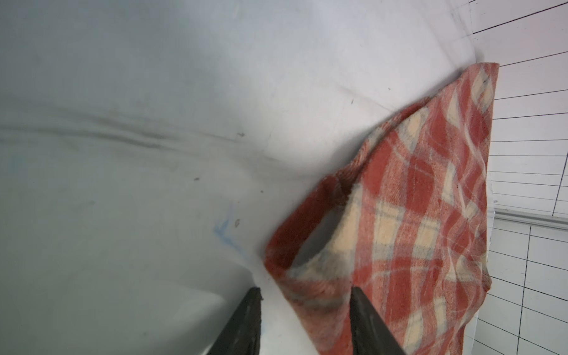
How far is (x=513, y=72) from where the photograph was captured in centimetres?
35.1

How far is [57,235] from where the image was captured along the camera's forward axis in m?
0.06

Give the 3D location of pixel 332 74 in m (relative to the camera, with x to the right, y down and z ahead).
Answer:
(0.028, -0.055, 0.119)

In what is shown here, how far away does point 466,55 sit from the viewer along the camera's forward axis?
0.988 feet

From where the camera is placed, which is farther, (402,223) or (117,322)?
(402,223)

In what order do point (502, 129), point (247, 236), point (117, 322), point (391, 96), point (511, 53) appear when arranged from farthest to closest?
point (502, 129) → point (511, 53) → point (391, 96) → point (247, 236) → point (117, 322)

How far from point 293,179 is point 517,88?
0.53 metres

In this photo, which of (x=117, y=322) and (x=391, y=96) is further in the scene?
(x=391, y=96)

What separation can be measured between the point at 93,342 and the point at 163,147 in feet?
0.19

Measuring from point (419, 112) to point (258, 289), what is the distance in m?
0.18

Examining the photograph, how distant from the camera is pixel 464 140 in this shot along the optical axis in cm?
26.9

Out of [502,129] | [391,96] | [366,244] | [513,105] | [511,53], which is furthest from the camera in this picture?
[502,129]

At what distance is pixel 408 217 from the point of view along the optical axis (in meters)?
0.18

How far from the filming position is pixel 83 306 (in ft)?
0.21

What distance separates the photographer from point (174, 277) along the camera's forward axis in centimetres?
7.8

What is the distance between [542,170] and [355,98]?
0.68 m

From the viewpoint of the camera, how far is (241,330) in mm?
71

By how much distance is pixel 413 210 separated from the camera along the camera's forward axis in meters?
0.19

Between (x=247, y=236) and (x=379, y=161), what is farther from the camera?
(x=379, y=161)

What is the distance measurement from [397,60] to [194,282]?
19.7cm

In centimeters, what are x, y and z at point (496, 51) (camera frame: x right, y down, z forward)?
(36.6, -20.4, 33.9)

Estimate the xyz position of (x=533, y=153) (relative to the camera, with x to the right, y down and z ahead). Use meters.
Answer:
(0.580, -0.053, 0.452)

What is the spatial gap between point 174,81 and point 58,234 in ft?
0.17
